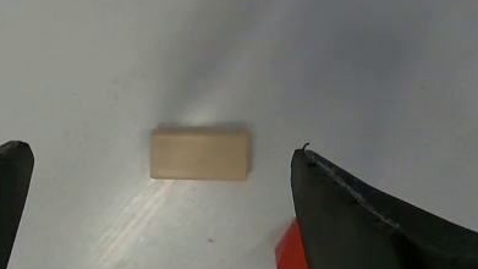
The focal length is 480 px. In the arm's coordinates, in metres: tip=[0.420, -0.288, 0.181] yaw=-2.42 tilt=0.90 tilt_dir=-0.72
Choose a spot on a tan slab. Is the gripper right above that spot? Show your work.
Tan slab: pixel (183, 153)
Going straight down, the gripper lands at: (205, 133)
Error right in the image ≈ -0.013 m
Error up in the image ≈ -0.012 m
Image right, in the arm's axes = (cos(yaw), sin(yaw)) = (cos(-2.42), sin(-2.42)) = (-0.751, -0.661)
Image up, in the arm's axes = (-sin(yaw), cos(yaw)) = (0.661, -0.751)
Move = error right · image right + error up · image up = -0.013 · (-0.751, -0.661) + (-0.012) · (0.661, -0.751) = (0.002, 0.018) m
Target = tip + move = (0.420, -0.288) + (0.002, 0.018) = (0.422, -0.270) m
Distance to move = √(0.002² + 0.018²) = 0.018 m
Lined up (within 0.02 m)? 0.018 < 0.02, so yes
